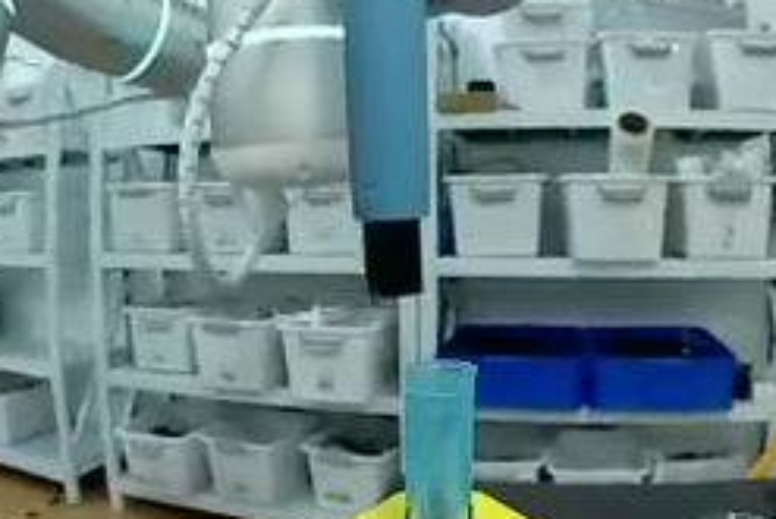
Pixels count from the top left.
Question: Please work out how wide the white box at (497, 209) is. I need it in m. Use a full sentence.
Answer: The real-world width of the white box at (497, 209) is close to 0.252 m.

